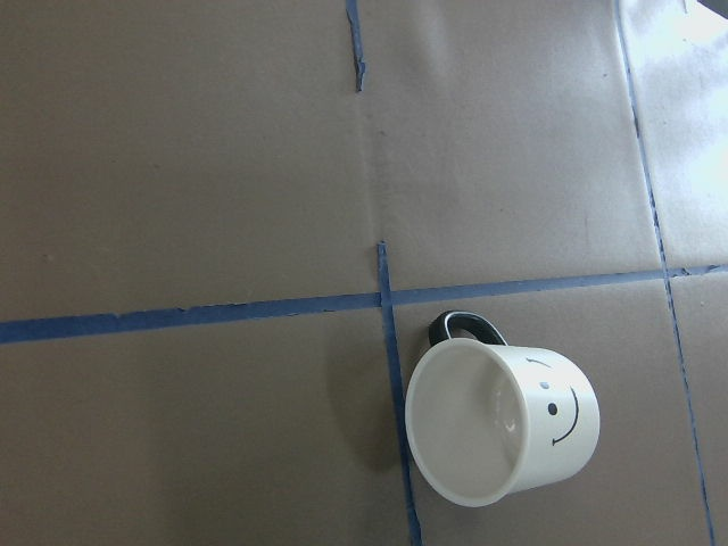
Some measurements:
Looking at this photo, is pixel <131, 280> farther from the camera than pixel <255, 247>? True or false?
false
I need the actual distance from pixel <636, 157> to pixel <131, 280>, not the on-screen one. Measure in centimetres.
58.0
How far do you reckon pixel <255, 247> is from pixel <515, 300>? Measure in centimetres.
23.3
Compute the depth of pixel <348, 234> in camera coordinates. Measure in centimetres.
34.5
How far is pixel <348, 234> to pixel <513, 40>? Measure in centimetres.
29.6
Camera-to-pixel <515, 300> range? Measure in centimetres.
43.7
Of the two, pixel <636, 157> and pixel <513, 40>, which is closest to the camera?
pixel <513, 40>
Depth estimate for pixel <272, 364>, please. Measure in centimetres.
29.7
